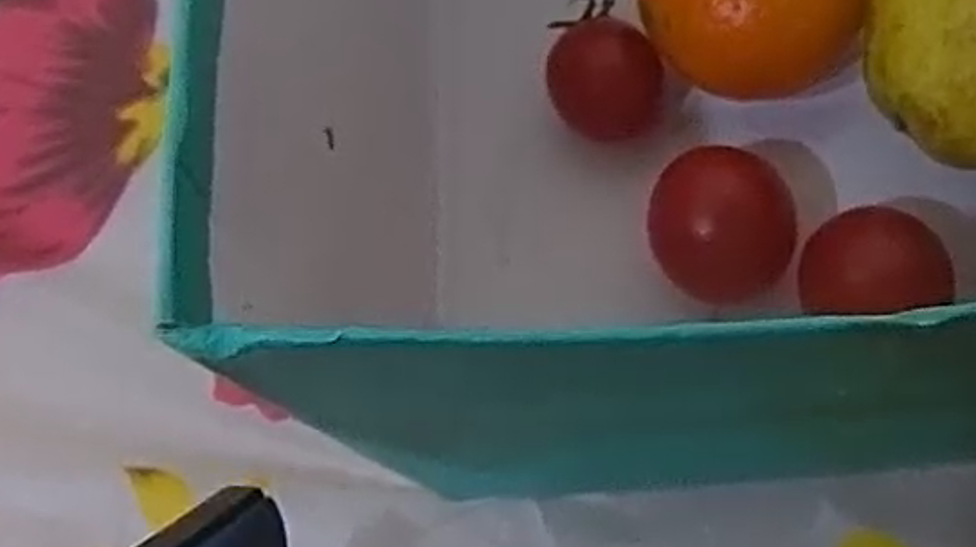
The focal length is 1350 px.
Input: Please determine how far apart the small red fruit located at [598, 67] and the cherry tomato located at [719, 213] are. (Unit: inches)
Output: About 1.5 inches.
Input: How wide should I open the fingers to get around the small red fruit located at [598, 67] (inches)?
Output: About 1.0 inches.
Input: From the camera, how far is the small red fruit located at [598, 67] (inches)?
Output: About 9.4 inches.
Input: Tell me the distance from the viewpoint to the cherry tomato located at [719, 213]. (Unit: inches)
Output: About 8.8 inches.
